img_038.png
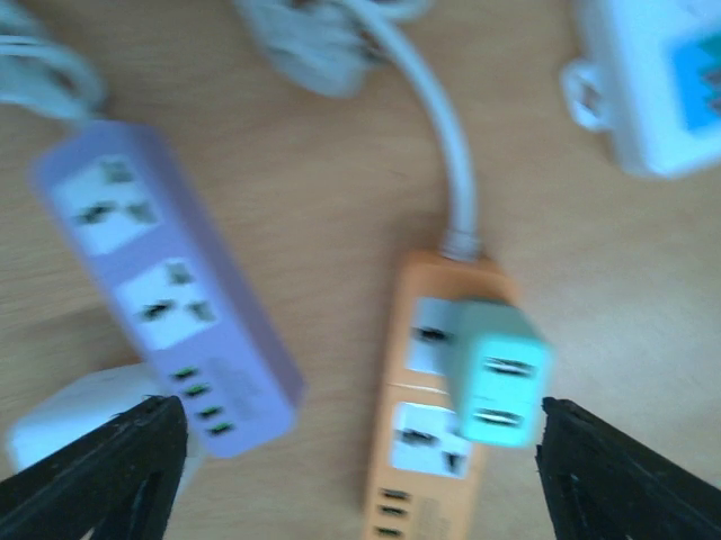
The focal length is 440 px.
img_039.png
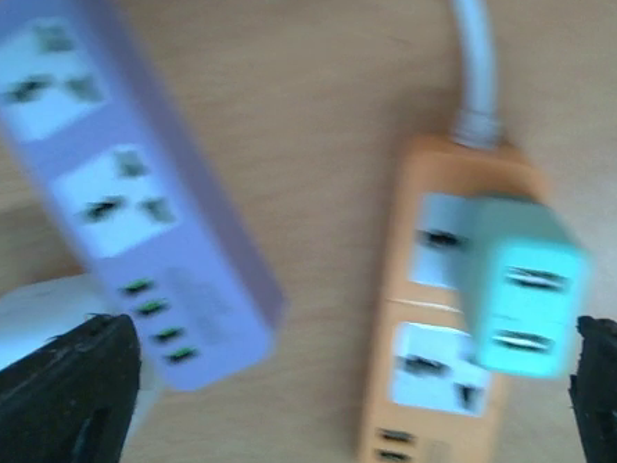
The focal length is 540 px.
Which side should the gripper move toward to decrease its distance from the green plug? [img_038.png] right
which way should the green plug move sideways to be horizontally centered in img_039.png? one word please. left
